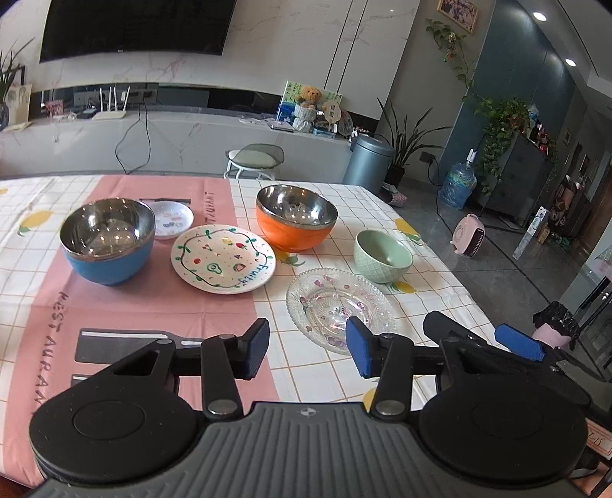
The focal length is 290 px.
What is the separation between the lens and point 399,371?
7.4 cm

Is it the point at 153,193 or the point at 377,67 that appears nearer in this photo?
the point at 153,193

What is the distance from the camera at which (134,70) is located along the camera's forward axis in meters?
1.13

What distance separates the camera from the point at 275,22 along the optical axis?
1198 mm

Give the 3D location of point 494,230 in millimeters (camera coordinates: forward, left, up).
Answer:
(2149, -1693, 235)

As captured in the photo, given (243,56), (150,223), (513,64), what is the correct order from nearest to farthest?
(150,223) < (243,56) < (513,64)

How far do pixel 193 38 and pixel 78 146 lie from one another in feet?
2.74

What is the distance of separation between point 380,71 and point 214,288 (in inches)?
73.11

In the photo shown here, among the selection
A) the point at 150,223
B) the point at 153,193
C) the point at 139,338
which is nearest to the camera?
the point at 139,338

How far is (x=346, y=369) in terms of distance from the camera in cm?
28.5

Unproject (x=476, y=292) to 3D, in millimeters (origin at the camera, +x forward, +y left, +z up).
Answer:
(1222, -841, -179)

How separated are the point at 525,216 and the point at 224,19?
3511 mm

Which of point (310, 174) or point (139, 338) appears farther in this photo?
point (310, 174)

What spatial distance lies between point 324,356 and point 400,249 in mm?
224

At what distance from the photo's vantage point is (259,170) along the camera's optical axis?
1.28 m

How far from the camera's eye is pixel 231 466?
4.1cm

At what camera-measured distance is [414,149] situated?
5.698 feet

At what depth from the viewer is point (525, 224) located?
2718 mm

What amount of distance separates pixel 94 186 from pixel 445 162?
245.1 cm

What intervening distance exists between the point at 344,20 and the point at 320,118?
26.62 inches

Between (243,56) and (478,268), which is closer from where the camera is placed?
(243,56)

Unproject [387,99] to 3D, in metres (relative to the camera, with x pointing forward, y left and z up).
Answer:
(1.698, -0.564, 1.082)

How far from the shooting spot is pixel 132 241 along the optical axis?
0.967 ft
